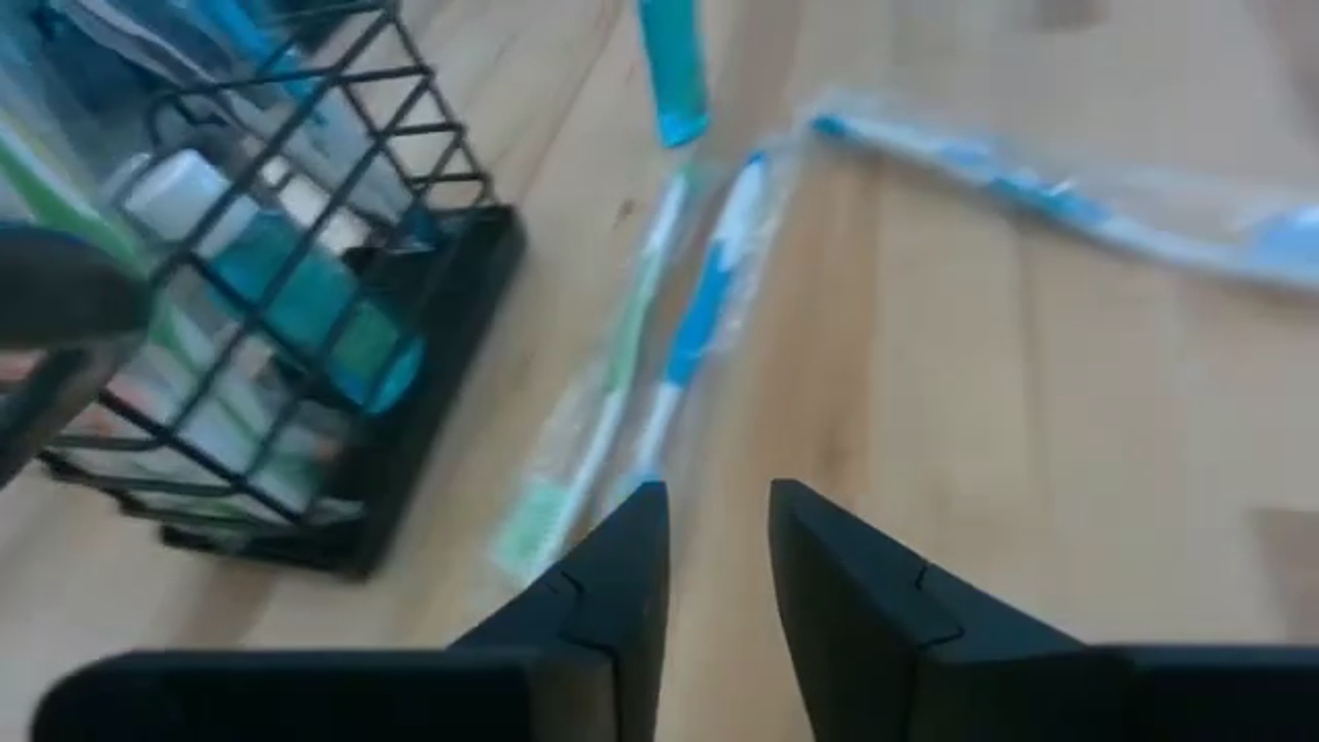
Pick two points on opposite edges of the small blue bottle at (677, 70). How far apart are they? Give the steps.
Real size ≈ 2.3 cm
Edges: (651, 74), (704, 67)
Apparent size = √((704 − 651)² + (74 − 67)²) = 53 px
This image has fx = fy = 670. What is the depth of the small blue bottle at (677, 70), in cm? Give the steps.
Distance = focal length × real size ÷ apparent size = 670 × 2.3 ÷ 53 = 29.1 cm
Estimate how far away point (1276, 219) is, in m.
0.201
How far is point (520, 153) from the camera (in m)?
0.329
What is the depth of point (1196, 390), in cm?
17.5
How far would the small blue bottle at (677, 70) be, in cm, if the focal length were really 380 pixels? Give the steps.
Distance = focal length × real size ÷ apparent size = 380 × 2.3 ÷ 53 = 16.5 cm
